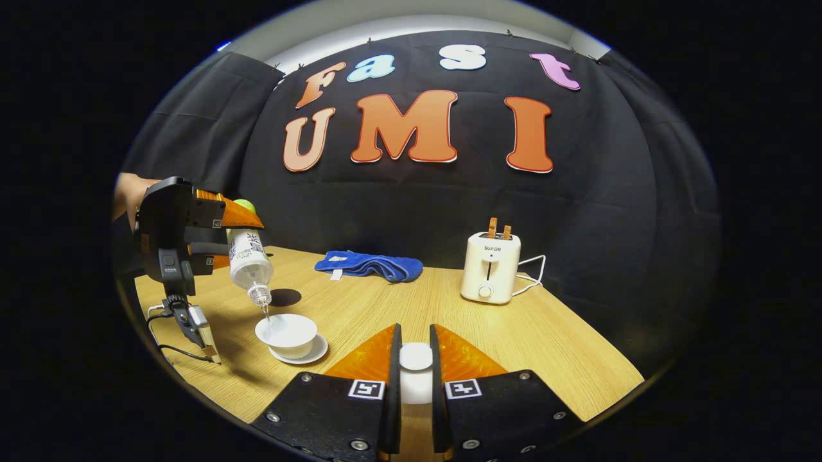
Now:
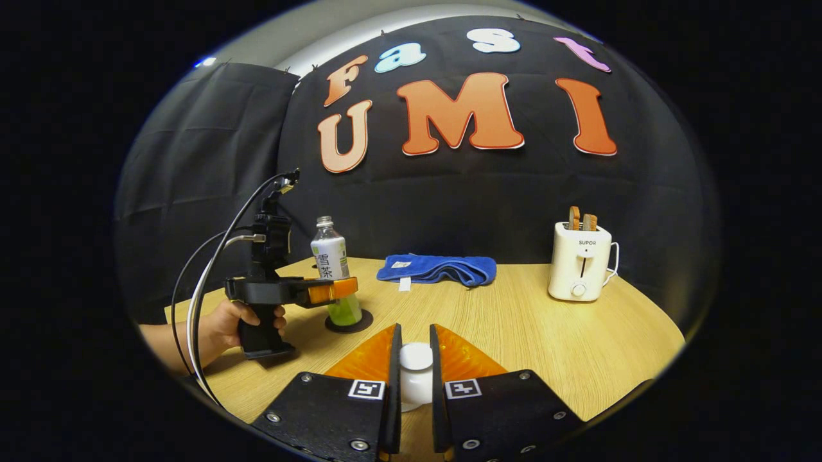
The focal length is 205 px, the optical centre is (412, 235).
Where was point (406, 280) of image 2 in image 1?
[338, 271]
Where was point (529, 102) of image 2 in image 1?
[471, 119]
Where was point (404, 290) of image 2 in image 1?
[334, 279]
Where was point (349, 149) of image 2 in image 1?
[308, 151]
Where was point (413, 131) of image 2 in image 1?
[362, 141]
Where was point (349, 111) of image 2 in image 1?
[314, 116]
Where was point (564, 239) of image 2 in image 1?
[472, 244]
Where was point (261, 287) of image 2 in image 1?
moved
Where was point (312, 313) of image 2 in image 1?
hidden
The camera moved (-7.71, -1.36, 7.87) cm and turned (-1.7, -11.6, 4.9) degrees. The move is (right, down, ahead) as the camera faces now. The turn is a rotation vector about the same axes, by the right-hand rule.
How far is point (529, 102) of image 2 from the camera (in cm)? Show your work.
In image 1: (471, 119)
Lens distortion: too large to triangulate
Depth by eye ≈ 38.1 cm
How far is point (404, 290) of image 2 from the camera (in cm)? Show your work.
In image 1: (334, 279)
Lens distortion: too large to triangulate
Depth by eye ≈ 50.8 cm
